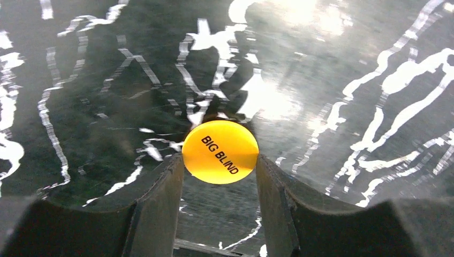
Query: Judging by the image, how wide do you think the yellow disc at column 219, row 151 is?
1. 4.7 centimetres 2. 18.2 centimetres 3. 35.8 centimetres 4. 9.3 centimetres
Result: 1
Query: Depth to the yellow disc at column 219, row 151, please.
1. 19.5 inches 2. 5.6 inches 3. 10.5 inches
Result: 2
